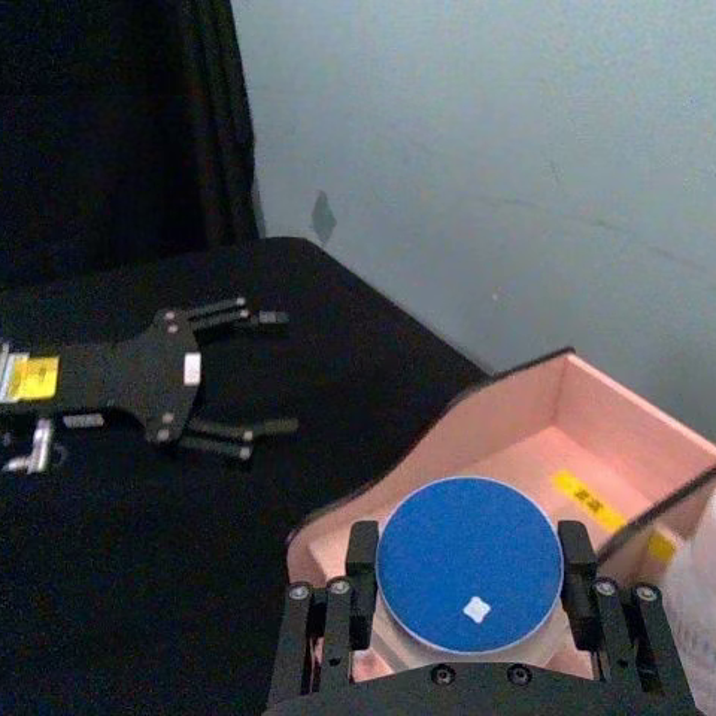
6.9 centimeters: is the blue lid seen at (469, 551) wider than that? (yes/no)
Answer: No.
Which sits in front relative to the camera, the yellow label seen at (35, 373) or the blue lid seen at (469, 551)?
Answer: The blue lid is nearer the lens.
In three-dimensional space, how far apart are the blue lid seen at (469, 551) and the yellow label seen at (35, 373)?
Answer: My estimate is 0.277 meters.
